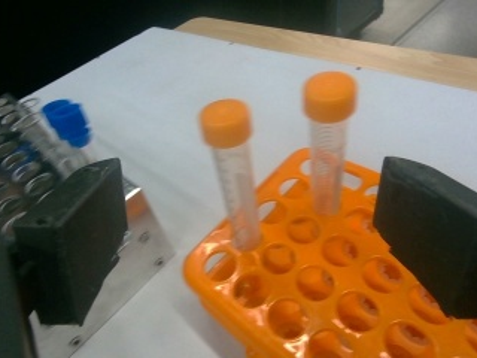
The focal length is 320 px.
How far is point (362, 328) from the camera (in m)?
0.140
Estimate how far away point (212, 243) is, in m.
0.184
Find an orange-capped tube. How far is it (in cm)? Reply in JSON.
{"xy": [224, 115], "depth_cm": 12.7}
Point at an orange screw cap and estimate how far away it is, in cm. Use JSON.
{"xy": [330, 93], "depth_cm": 12.4}
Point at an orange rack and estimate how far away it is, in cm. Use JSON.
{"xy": [315, 296], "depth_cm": 15.5}
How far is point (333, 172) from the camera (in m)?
0.157
